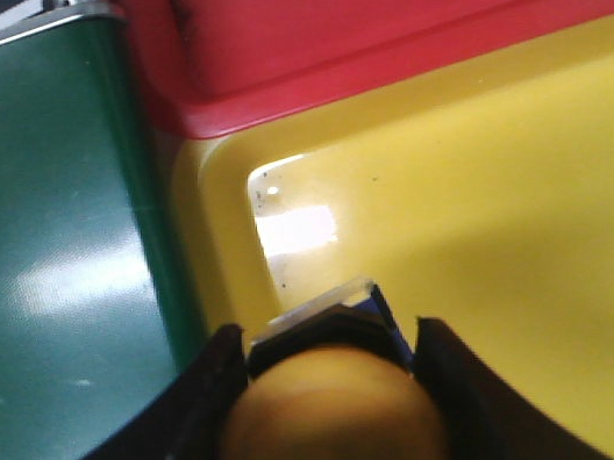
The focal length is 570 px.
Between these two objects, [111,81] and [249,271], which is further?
[249,271]

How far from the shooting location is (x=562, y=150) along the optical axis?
0.820 feet

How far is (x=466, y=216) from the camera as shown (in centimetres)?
25.5

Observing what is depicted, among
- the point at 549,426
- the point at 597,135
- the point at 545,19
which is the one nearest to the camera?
the point at 549,426

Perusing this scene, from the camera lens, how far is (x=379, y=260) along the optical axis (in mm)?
260

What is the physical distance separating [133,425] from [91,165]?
13.7cm

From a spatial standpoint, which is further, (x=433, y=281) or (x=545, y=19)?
(x=433, y=281)

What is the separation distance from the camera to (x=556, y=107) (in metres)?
0.250

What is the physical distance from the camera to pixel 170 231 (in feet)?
0.681

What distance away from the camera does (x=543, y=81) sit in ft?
0.819

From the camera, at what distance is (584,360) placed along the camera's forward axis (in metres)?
0.251

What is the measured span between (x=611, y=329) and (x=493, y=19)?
14.2 cm

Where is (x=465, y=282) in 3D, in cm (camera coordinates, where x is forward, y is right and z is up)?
(25.6, 7.1, -2.4)

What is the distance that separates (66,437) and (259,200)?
0.120 metres

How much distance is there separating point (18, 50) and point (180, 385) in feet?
0.527

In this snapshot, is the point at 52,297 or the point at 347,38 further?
the point at 347,38

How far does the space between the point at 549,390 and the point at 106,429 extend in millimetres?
182

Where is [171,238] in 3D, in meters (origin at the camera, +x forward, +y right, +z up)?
(0.207, -0.048, -0.003)

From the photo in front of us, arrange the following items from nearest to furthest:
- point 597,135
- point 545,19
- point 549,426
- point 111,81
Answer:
point 549,426 → point 111,81 → point 545,19 → point 597,135

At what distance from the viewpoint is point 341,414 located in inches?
3.45

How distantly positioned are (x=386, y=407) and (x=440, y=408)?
13 mm

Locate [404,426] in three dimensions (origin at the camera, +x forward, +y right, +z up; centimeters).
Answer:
(8.8, 1.5, -3.0)

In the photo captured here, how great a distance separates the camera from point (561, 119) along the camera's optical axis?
250 millimetres
